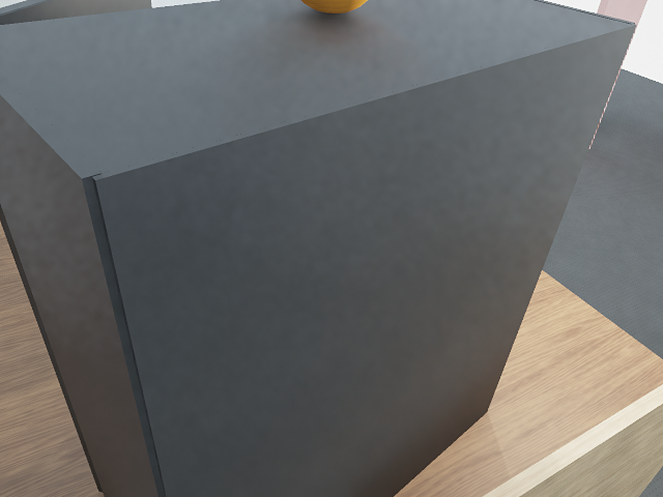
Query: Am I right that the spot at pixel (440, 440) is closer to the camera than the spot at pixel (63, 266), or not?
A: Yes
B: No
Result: B
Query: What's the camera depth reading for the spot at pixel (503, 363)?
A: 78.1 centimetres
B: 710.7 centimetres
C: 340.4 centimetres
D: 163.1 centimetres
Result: A
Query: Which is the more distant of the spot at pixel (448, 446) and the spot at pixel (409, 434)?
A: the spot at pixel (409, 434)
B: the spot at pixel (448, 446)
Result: B
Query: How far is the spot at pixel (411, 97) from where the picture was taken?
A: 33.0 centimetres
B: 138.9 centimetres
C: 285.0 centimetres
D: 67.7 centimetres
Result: A
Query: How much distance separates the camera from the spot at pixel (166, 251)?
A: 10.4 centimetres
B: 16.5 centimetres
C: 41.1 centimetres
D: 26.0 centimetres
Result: D
